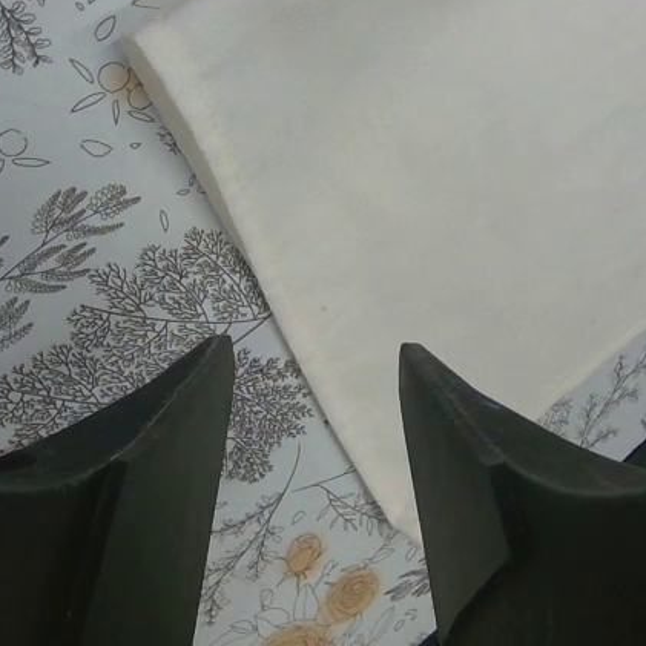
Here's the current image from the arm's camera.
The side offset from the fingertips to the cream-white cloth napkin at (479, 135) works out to 66 mm to the right.
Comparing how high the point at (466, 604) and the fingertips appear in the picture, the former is lower.
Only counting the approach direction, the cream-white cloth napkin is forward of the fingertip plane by 124 mm.
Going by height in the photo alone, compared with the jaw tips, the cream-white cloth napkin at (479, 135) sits higher.
